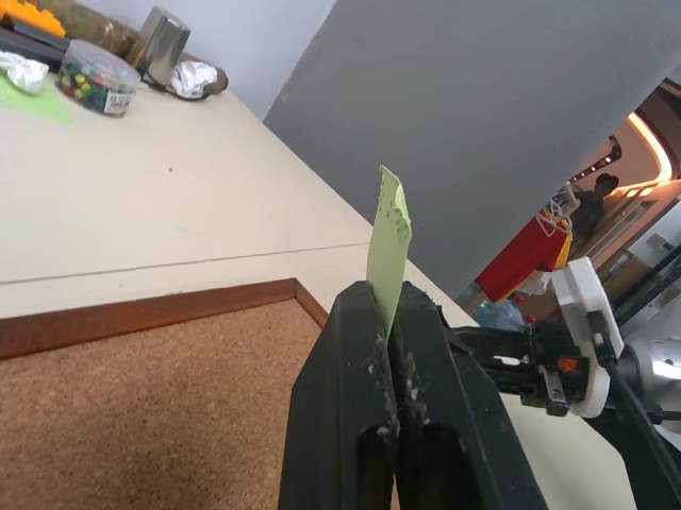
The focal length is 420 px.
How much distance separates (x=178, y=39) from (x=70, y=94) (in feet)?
0.605

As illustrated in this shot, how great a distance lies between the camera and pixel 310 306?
0.305 m

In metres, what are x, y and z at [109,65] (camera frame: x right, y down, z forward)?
(-0.212, -0.177, 0.378)

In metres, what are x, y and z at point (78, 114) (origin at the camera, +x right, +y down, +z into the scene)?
(-0.230, -0.127, 0.363)

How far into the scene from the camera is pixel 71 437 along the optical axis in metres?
0.143

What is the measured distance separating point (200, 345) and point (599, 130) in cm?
75.2

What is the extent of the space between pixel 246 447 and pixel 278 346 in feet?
0.245

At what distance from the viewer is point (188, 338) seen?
212 millimetres

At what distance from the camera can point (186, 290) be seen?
0.262 m

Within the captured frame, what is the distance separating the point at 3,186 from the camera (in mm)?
239

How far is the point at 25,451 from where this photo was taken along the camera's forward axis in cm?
13.2

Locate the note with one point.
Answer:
(387, 239)

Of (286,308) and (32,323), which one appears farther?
(286,308)

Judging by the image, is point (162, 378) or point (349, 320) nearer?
point (349, 320)

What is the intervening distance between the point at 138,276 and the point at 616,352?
0.294m

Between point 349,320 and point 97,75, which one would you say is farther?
point 97,75

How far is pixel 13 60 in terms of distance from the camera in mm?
325

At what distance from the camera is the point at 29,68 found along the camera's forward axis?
0.327 meters
